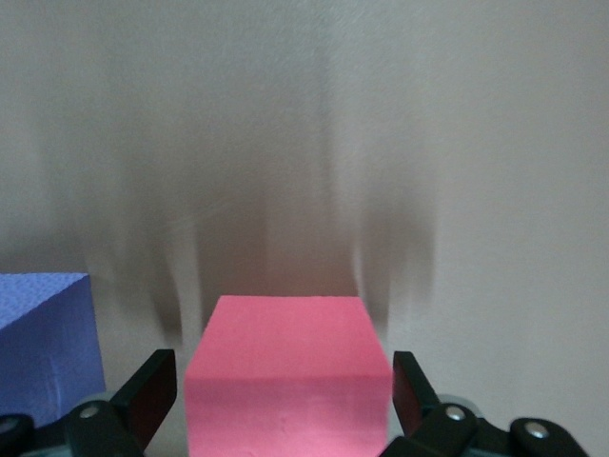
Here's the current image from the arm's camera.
**Could you work out how far sideways the hand has to go to line up with the pink cube? Use a full sentence.**
To be in line with the pink cube, the fingertips should slide 0.5cm right.

**How big is the sideways gap from the hand to the purple block @ 49,347, and which way? Use a full sentence.**
The lateral move that lines the hand up with the purple block @ 49,347 is 7.9cm left.

